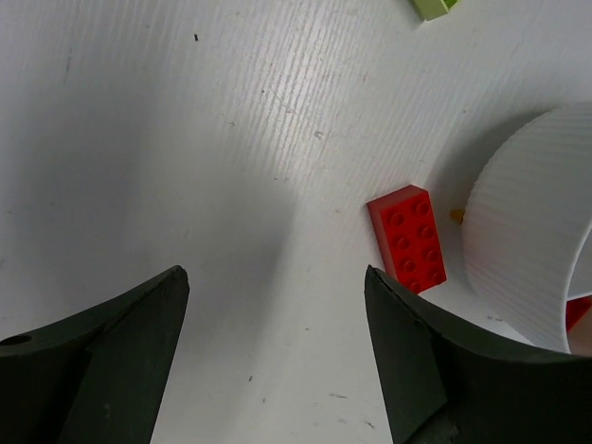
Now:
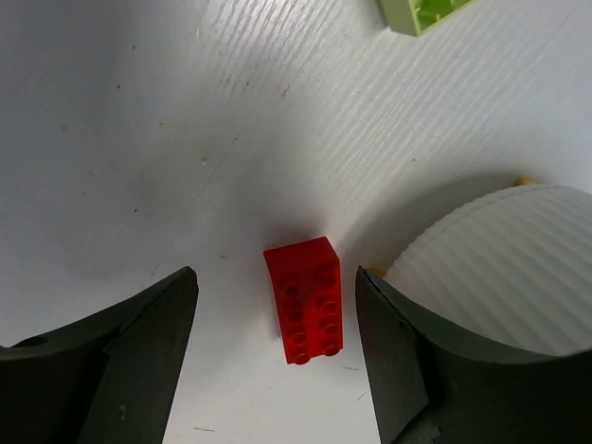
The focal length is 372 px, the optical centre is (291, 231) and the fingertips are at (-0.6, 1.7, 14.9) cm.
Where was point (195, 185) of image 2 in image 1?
[314, 153]
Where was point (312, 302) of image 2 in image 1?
[413, 232]
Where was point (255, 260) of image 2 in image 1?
[362, 209]
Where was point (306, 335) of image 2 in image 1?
[414, 263]
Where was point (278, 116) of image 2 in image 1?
[363, 94]
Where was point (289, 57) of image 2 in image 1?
[364, 53]
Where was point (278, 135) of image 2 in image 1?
[366, 107]
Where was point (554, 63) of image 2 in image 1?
[551, 20]
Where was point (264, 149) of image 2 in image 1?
[358, 119]
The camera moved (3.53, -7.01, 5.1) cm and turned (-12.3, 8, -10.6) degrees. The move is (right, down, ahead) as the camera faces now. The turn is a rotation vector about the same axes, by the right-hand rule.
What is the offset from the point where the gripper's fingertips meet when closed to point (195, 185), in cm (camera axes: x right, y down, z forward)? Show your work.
Same point in image 1: (314, 153)
Lens distortion: small
Corrected for the turn = (314, 153) rotated by (12.3, -8, 10.6) degrees = (285, 66)
Shift in y = 66 - 185 = -119 px
Pixels from centre = 66 - 231 = -165 px
Depth = (focal length · move down - pixels from centre · move ahead) / shift = (372 · (-7.01) - (-165) · 5.1) / (-119) = (-2607.72 - (-841.5)) / (-119) = -1766.22 / (-119) = 14.8 cm
Right of the camera = (x - centre x) · depth / focal length = (195 - 291) · 14.8 / 372 = -3.8 cm
Down from the camera = (y - centre y) · depth / focal length = (185 - 231) · 14.8 / 372 = -1.8 cm
Offset = (right, down, depth) - fingertips = (-3.8, -1.8, 14.8) - (-0.6, 1.7, 14.9) = (-3.2, -3.5, -0.1) cm
Between the fingers? no
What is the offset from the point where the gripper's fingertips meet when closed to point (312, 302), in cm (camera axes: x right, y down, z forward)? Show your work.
Same point in image 1: (413, 232)
Lens distortion: small
Corrected for the turn = (413, 232) rotated by (12.3, -8, 10.6) degrees = (364, 170)
Shift in y = 170 - 302 = -132 px
Pixels from centre = 170 - 231 = -61 px
Depth = (focal length · move down - pixels from centre · move ahead) / shift = (372 · (-7.01) - (-61) · 5.1) / (-132) = (-2607.72 - (-311.1)) / (-132) = -2296.62 / (-132) = 17.4 cm
Right of the camera = (x - centre x) · depth / focal length = (312 - 291) · 17.4 / 372 = 1.0 cm
Down from the camera = (y - centre y) · depth / focal length = (302 - 231) · 17.4 / 372 = 3.3 cm
Offset = (right, down, depth) - fingertips = (1.0, 3.3, 17.4) - (-0.6, 1.7, 14.9) = (1.6, 1.6, 2.5) cm
Between the fingers? no
